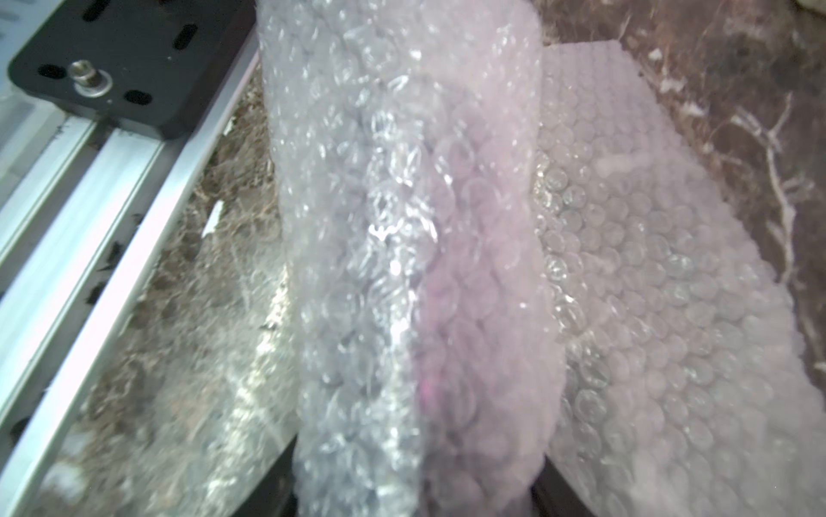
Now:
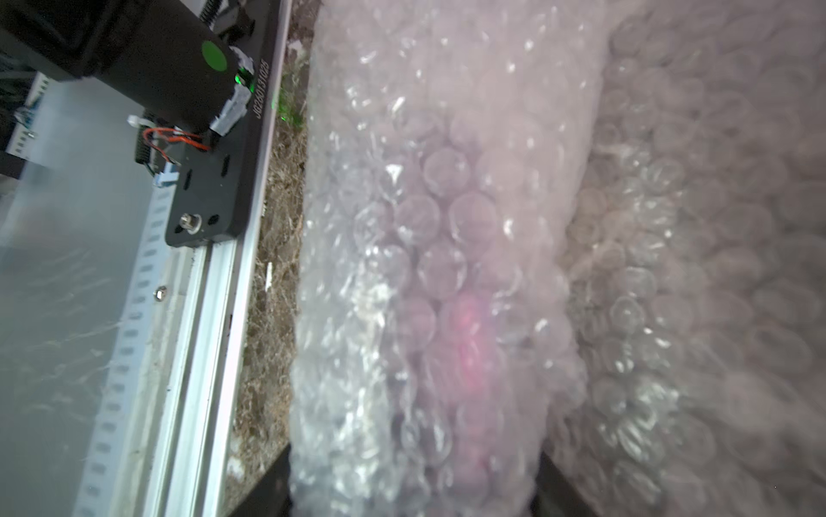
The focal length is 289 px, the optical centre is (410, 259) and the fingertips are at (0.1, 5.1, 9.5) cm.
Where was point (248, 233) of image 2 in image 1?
[191, 145]
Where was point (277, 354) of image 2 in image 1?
[200, 328]
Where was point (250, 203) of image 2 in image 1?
[207, 109]
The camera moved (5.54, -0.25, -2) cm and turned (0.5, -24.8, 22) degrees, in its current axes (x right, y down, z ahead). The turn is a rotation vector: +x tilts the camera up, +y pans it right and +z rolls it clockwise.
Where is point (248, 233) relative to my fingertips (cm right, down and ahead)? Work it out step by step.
In image 1: (191, 145)
Lens distortion: small
Corrected for the turn = (191, 145) rotated by (-0.5, 24.8, -22) degrees = (326, 222)
Disparity in x = 326 - 248 = 78 px
Pixels from centre = 326 - 410 = -84 px
Depth = (focal length · move right - pixels from centre · move ahead) / disparity = (289 · 5.54 - (-84) · (-2)) / 78 = (1601.06 - 168) / 78 = 1433.06 / 78 = 18.4 cm
Right of the camera = (x - centre x) · depth / focal length = (248 - 410) · 18.4 / 289 = -10.3 cm
Down from the camera = (y - centre y) · depth / focal length = (233 - 259) · 18.4 / 289 = -1.7 cm
From the fingertips = (right, down, depth) - fingertips = (-10.3, -1.7, 18.4) - (0.1, 5.1, 9.5) = (-10.4, -6.8, 8.9) cm
Between the fingers? no
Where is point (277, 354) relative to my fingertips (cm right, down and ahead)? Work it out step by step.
In image 1: (200, 328)
Lens distortion: small
Corrected for the turn = (200, 328) rotated by (-0.5, 24.8, -22) degrees = (383, 360)
Disparity in x = 383 - 277 = 106 px
Pixels from centre = 383 - 410 = -27 px
Depth = (focal length · move right - pixels from centre · move ahead) / disparity = (289 · 5.54 - (-27) · (-2)) / 106 = (1601.06 - 54) / 106 = 1547.06 / 106 = 14.6 cm
Right of the camera ≈ -6.7 cm
Down from the camera ≈ 4.5 cm
From the fingertips = (right, down, depth) - fingertips = (-6.7, 4.5, 14.6) - (0.1, 5.1, 9.5) = (-6.8, -0.6, 5.1) cm
Between the fingers? no
